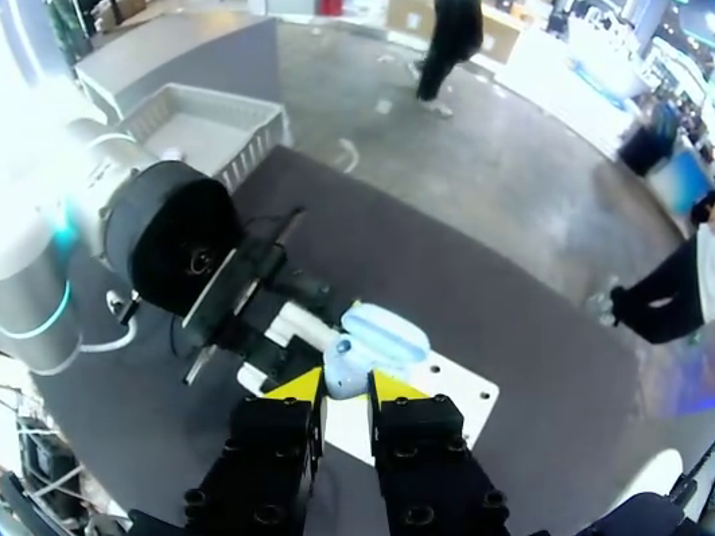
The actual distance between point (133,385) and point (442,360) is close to 0.424 m.
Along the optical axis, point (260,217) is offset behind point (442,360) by 0.060 m.
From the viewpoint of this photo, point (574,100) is 1.690 m away.
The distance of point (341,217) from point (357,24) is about 2.998 m.
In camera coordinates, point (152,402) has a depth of 0.279 m.
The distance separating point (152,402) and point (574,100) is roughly 3.167 m.
